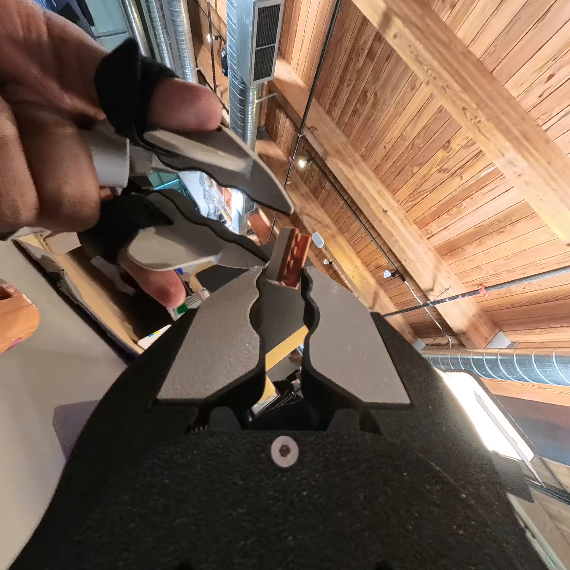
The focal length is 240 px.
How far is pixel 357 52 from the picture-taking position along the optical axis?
235.6 cm

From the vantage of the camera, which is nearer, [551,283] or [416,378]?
[416,378]

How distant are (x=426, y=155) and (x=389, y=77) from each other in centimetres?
79.2

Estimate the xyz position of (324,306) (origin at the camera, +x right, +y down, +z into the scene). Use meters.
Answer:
(0.016, 0.009, 0.098)

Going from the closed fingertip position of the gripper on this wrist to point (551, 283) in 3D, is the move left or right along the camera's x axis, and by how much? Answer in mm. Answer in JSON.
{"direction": "right", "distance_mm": 2281}

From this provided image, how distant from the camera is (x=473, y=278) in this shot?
102.23 inches

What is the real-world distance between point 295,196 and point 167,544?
4309mm

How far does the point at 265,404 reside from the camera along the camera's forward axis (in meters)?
2.254

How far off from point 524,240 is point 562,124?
0.857m

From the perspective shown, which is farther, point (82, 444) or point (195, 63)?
point (195, 63)

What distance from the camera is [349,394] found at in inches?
2.56

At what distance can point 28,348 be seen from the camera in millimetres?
215

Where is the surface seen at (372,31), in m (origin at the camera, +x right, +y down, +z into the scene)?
(0.788, -2.287, 2.156)

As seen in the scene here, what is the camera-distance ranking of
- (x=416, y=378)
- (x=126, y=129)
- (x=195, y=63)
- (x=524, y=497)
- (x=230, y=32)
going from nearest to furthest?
(x=416, y=378) < (x=126, y=129) < (x=524, y=497) < (x=230, y=32) < (x=195, y=63)

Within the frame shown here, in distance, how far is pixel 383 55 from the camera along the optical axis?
218.2 centimetres

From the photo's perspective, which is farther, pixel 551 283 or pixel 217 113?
pixel 551 283

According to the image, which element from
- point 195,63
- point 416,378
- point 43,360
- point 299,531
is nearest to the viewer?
point 299,531

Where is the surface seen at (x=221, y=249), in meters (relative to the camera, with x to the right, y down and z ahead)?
(-0.039, -0.022, 0.146)

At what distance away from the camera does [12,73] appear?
9.1cm

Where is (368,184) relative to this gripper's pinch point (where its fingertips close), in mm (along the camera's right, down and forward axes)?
(989, -1181, 2694)

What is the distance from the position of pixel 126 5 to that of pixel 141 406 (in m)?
7.522

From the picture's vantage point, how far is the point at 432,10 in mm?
1767

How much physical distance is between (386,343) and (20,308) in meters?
0.178

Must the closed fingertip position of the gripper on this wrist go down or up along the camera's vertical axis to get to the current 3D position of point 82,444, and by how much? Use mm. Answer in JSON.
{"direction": "down", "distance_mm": 44}

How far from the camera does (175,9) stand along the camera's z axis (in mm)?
3591

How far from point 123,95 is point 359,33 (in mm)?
3231

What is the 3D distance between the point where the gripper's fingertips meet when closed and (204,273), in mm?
559
